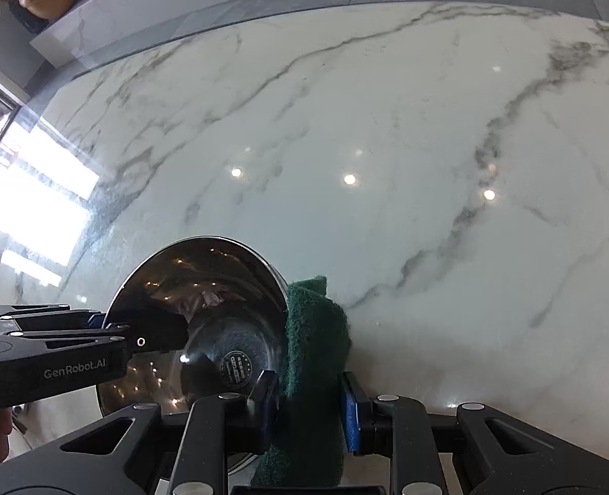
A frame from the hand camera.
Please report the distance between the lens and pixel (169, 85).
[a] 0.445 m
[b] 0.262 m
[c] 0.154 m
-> a
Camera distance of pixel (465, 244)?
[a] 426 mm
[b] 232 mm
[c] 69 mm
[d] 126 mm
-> b
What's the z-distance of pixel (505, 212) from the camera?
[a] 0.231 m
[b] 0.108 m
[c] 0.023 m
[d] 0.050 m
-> a
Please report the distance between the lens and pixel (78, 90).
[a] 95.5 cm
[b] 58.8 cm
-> b
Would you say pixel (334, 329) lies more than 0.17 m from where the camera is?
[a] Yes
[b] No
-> b
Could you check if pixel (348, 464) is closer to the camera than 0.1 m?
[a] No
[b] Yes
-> a
